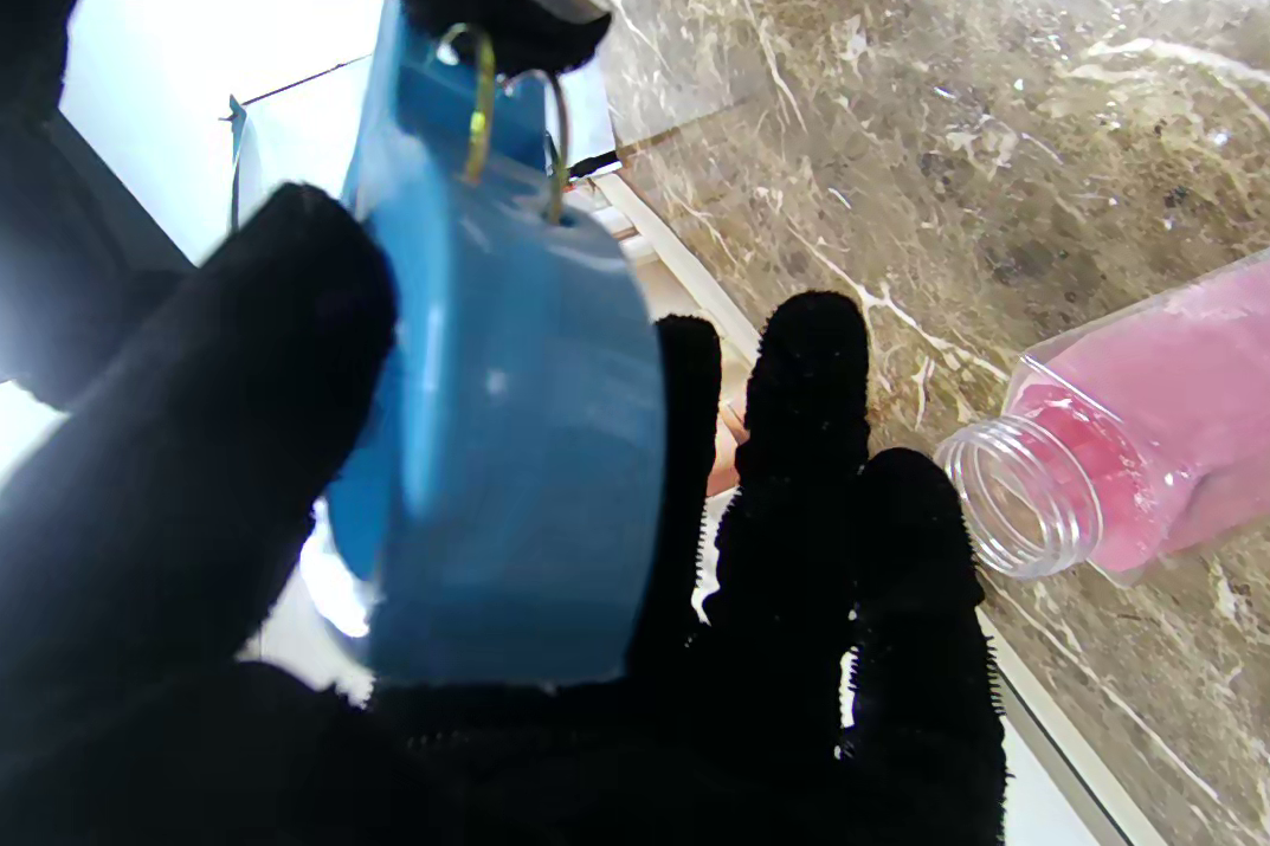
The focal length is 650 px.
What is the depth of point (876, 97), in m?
0.357
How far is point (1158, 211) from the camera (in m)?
0.236
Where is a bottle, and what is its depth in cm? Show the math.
Pixel: (1134, 457)
Opposite edges: (1104, 317), (1199, 547)
Span in pixels = sqrt((1199 - 1104)^2 + (547 - 317)^2) = 249 px
True span ≈ 7.0 cm
Distance from the camera = focal length * true span / span in pixels = 650 * 7.0 / 249 = 18.3 cm
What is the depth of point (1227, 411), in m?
0.166
